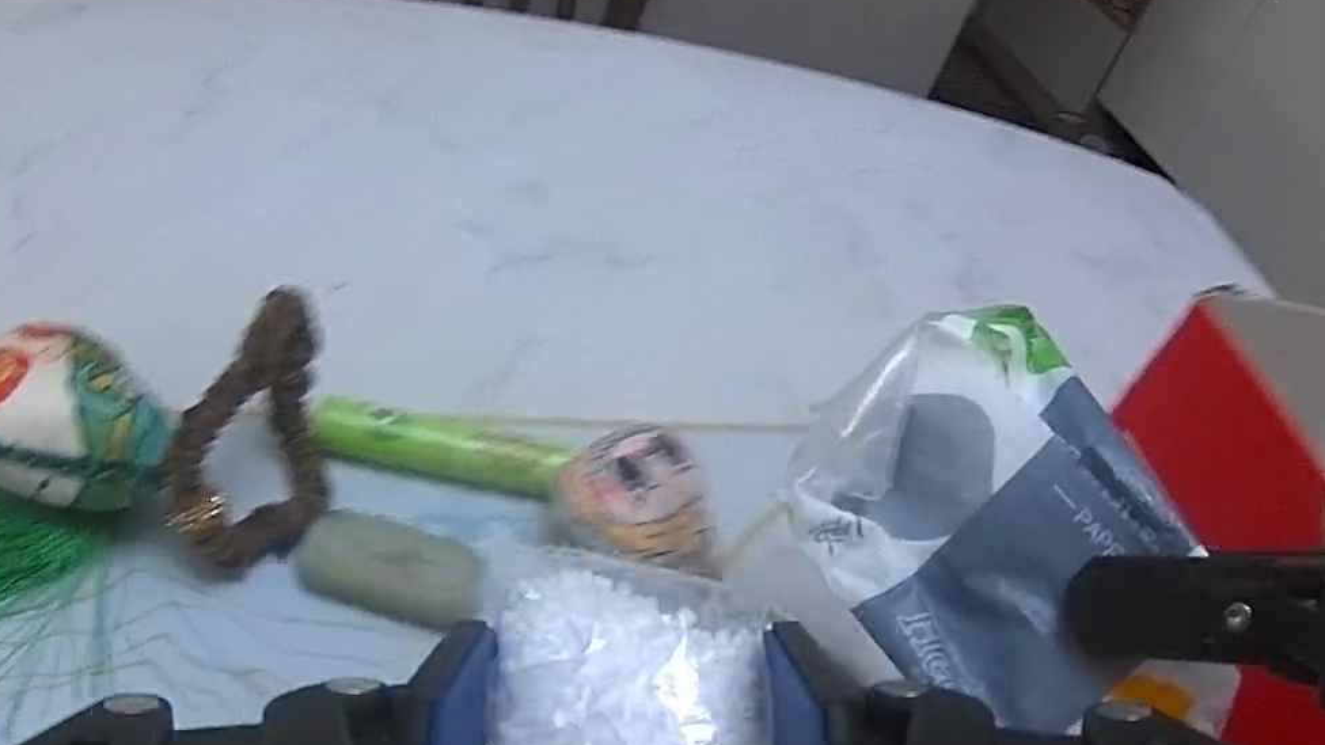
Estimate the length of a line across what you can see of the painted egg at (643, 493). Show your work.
True span ≈ 4.8 cm
Endpoints: (554, 476), (710, 507)
Span in pixels = sqrt((710 - 554)^2 + (507 - 476)^2) = 159 px
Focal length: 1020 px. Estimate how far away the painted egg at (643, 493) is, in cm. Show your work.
Depth = focal length * true span / span in pixels = 1020 * 4.8 / 159 = 30.8 cm
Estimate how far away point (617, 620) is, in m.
0.153
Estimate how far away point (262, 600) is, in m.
0.263
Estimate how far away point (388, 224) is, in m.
0.389
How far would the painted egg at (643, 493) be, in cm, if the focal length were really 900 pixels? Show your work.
Depth = focal length * true span / span in pixels = 900 * 4.8 / 159 = 27.2 cm
